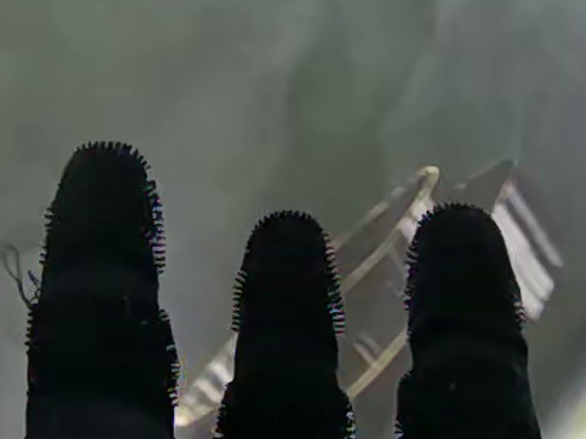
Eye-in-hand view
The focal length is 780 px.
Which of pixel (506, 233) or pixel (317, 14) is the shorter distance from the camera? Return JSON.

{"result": "pixel (317, 14)"}

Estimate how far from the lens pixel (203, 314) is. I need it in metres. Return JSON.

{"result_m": 0.709}

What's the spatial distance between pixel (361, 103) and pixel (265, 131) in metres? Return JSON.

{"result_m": 0.118}

